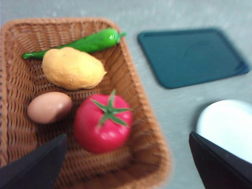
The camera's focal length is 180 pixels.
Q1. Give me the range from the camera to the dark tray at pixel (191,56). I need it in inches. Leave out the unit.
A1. 17.3

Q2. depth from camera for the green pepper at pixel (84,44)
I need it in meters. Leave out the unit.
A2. 0.317

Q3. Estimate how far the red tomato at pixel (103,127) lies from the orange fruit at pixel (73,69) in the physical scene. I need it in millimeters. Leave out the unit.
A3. 104

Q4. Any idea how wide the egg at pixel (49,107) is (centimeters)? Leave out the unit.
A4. 4.2

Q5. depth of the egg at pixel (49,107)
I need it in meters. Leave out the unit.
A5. 0.250

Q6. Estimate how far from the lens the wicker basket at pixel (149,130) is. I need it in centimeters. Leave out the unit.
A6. 25.4

